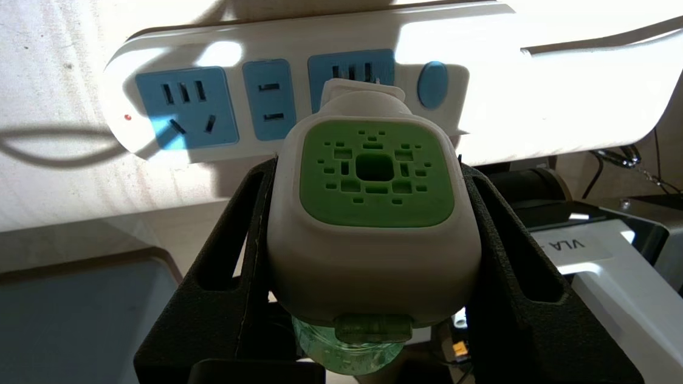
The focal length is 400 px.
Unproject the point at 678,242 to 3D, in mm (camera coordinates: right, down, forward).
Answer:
(365, 55, 436)

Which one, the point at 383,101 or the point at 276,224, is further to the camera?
the point at 383,101

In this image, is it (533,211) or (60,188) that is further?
(533,211)

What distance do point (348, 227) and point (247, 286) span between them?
0.074 ft

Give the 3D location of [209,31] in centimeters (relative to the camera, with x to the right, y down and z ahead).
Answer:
(-5.4, -6.6, 15.9)

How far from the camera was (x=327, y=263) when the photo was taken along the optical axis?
0.076m

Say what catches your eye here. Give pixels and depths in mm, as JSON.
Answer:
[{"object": "white power strip", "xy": [282, 44], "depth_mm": 151}]

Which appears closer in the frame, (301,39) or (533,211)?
(301,39)

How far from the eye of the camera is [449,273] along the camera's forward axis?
78 mm

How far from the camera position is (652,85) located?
8.41 inches

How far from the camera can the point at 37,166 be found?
7.91 inches

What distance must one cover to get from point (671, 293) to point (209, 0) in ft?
1.455

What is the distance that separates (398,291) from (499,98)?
0.480ft

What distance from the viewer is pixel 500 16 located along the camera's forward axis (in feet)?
0.537

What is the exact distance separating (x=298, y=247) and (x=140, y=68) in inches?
4.49

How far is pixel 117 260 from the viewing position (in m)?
1.298

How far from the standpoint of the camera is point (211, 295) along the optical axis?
7.2cm

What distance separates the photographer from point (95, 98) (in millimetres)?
182
